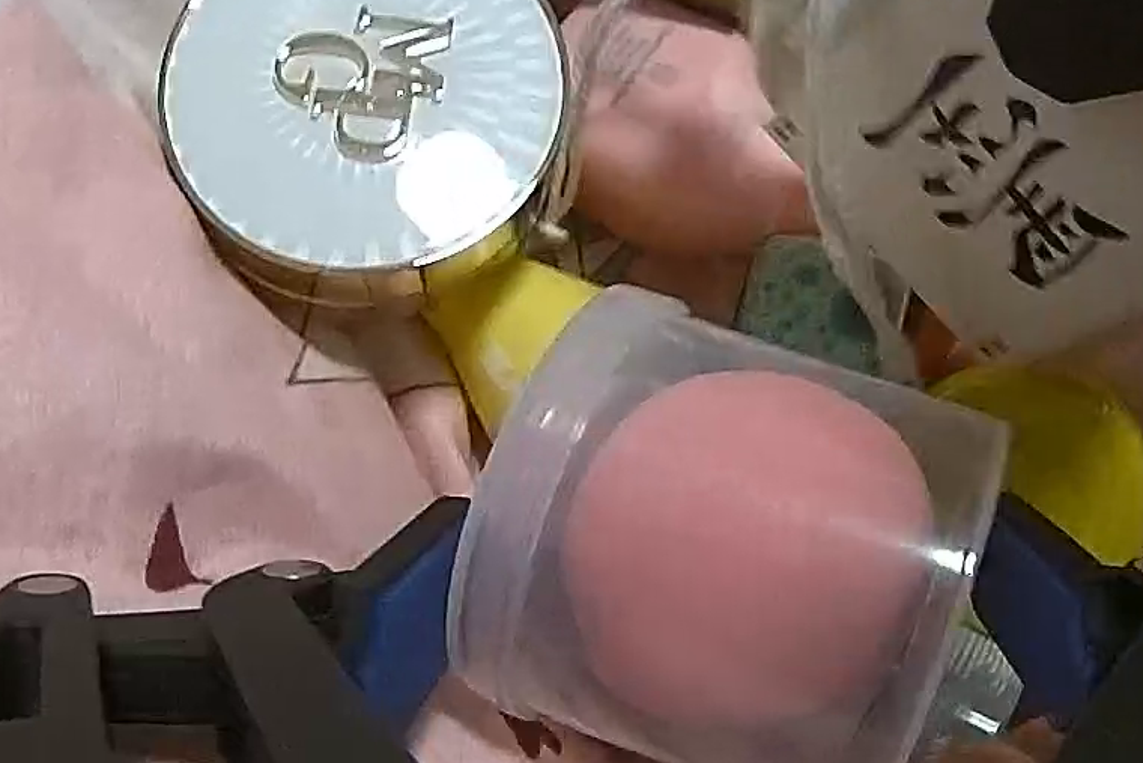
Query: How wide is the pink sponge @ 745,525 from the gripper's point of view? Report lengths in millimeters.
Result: 42 millimetres, roughly.
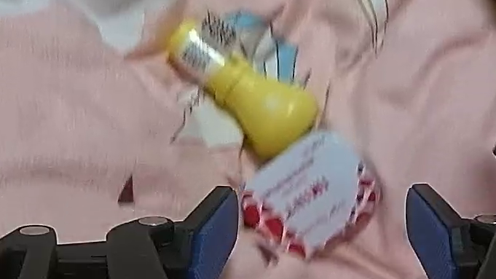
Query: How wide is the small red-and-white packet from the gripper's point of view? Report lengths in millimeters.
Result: 62 millimetres, roughly.
